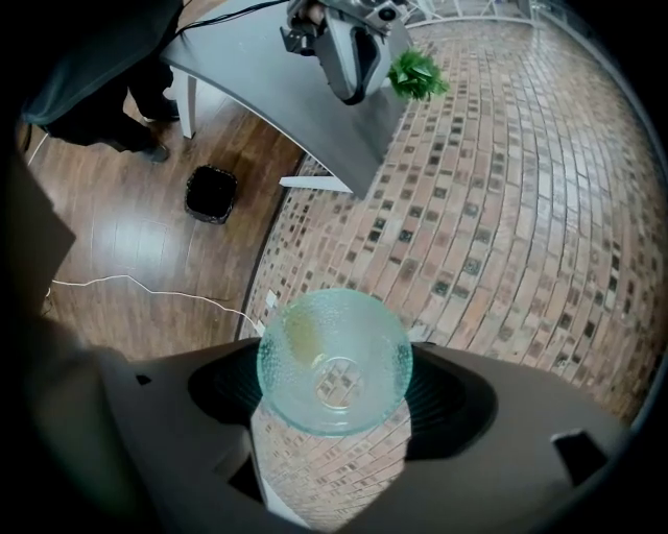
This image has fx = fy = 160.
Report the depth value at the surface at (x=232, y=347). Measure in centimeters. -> around 5.9 cm
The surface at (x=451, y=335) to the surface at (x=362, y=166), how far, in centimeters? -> around 68.1 cm
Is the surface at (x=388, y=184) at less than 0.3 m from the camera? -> nope
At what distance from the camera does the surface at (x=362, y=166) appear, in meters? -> around 0.575 m
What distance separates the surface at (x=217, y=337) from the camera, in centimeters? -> around 113.7 cm
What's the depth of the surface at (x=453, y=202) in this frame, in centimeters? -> around 43.9 cm
